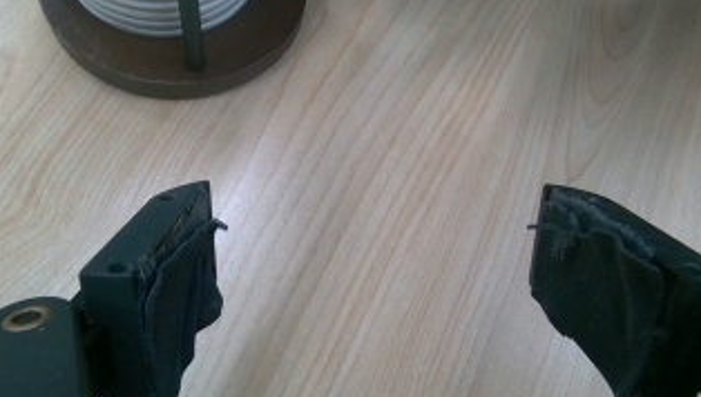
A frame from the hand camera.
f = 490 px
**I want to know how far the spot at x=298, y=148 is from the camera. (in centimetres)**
19.1 centimetres

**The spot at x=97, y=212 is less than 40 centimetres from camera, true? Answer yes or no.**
Yes

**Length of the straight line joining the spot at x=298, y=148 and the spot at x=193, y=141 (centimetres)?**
4.0 centimetres

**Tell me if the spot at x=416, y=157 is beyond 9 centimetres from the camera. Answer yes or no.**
Yes

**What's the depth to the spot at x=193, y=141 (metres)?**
0.183 metres

